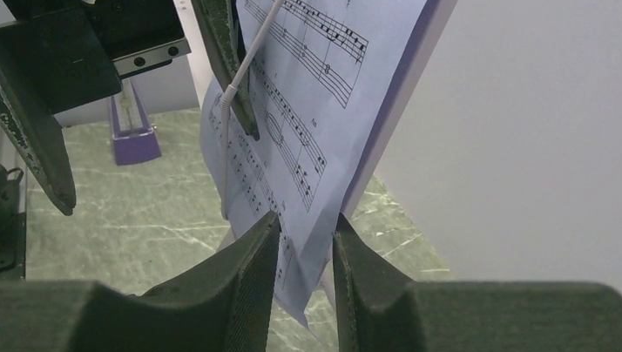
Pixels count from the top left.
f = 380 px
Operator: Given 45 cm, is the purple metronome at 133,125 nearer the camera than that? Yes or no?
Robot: no
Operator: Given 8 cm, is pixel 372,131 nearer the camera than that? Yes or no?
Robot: no
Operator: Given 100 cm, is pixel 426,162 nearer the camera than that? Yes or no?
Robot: yes
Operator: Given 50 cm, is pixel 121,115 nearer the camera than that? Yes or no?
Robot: no
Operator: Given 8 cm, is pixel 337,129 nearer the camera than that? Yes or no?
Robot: no
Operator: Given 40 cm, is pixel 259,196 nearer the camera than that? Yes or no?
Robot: yes
